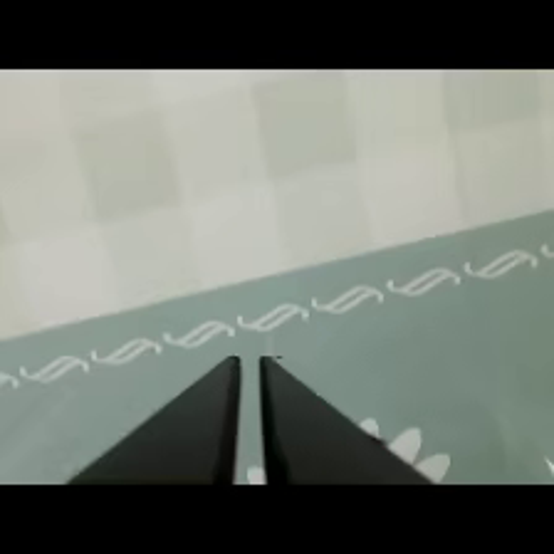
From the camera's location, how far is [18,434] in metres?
0.28

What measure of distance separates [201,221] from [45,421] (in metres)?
0.12

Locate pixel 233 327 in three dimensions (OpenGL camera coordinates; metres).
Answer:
(-0.011, -0.019, -0.274)

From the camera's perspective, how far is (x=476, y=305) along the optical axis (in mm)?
272

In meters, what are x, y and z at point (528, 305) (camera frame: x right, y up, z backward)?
(0.123, -0.009, -0.272)

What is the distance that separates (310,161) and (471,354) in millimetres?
117

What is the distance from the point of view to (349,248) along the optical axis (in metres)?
0.27

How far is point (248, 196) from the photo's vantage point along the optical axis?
10.29 inches

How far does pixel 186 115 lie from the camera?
0.833ft

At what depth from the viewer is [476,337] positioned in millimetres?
275

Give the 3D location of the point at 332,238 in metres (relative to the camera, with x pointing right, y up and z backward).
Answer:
(0.033, 0.021, -0.265)

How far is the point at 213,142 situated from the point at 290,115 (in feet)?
0.11

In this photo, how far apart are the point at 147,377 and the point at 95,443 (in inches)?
1.68

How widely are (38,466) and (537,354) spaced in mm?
243

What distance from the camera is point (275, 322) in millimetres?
274

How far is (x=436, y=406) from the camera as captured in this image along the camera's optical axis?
0.28 m

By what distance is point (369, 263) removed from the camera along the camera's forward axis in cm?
26.8

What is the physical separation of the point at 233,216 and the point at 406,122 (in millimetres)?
84
